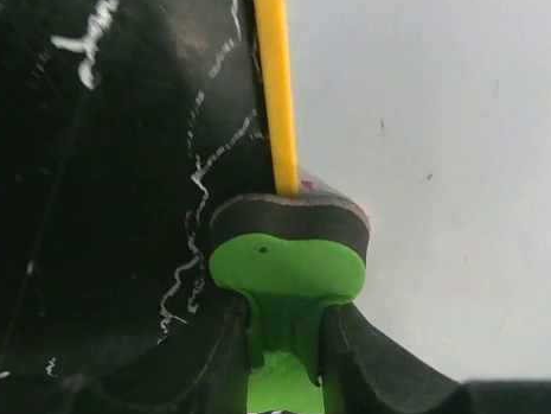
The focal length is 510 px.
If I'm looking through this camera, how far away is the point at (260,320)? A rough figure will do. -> approximately 5 inches
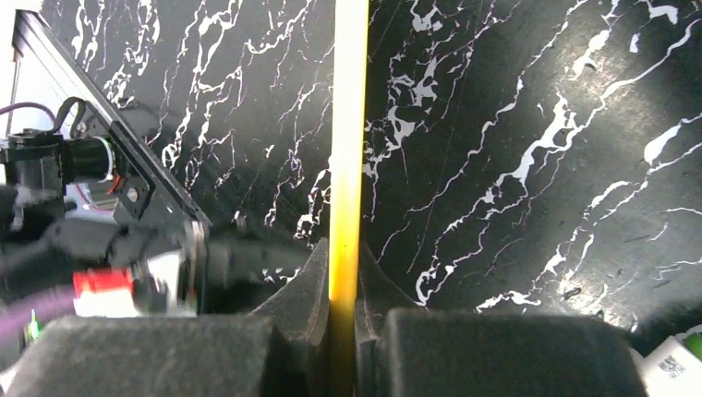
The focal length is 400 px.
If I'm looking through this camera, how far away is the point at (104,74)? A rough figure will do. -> approximately 22 inches
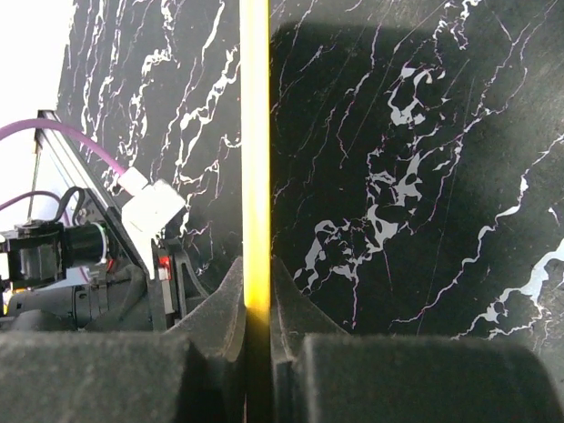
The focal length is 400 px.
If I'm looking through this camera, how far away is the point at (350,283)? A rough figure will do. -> approximately 13 inches
